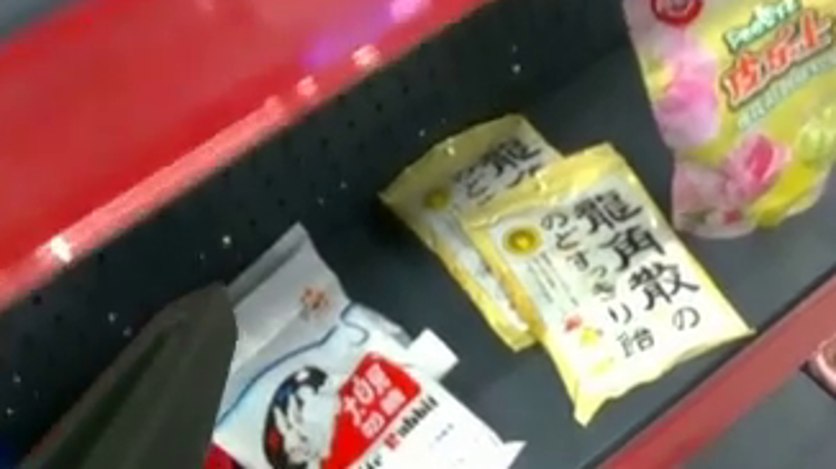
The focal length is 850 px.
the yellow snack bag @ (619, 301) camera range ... 57.1 cm
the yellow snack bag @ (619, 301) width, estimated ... 12.2 cm
